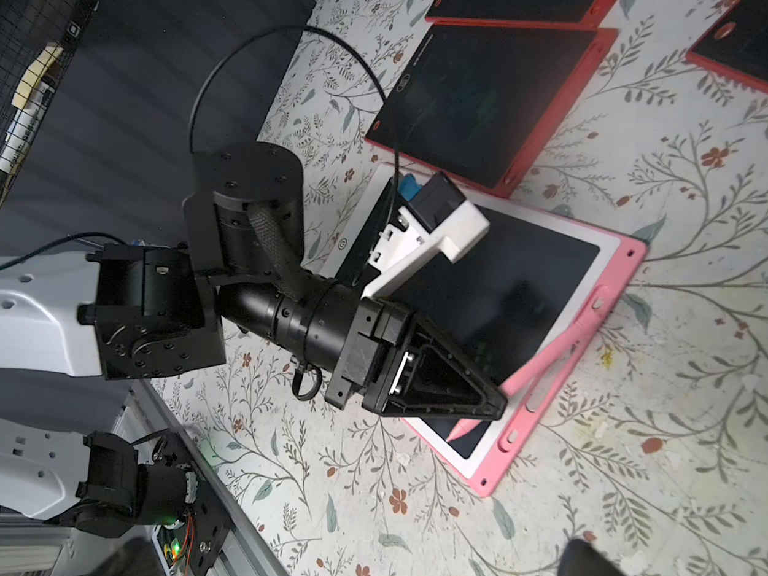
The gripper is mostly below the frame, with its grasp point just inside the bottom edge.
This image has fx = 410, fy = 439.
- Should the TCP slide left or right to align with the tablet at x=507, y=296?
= right
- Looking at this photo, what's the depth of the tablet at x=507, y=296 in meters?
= 0.314
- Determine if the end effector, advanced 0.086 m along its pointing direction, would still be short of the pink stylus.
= Yes
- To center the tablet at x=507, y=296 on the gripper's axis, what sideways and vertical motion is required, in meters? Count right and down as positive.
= [0.110, 0.033]
